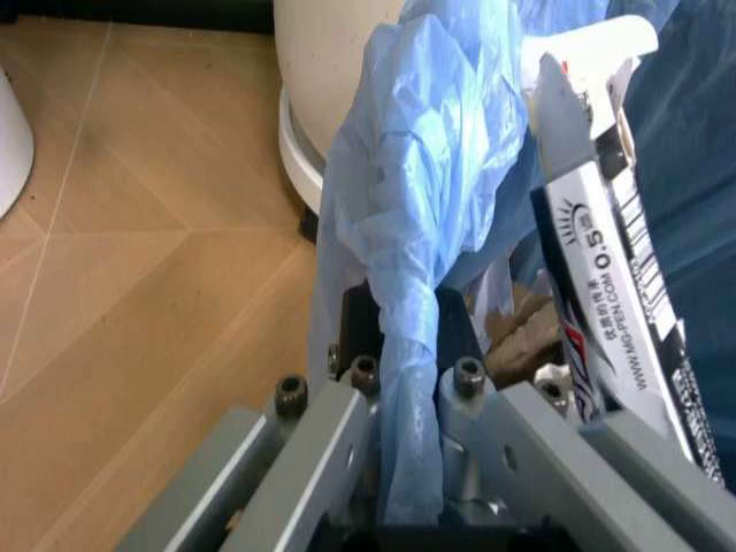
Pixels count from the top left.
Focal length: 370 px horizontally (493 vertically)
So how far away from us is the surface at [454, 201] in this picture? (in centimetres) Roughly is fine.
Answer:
around 10 cm
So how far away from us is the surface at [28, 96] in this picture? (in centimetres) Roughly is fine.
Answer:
around 67 cm
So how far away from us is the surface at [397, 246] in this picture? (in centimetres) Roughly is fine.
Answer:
around 10 cm
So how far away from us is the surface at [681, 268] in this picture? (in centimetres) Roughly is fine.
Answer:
around 18 cm
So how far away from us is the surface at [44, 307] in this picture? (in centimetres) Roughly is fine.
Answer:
around 51 cm
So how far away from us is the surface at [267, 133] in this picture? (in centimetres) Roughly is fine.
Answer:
around 73 cm
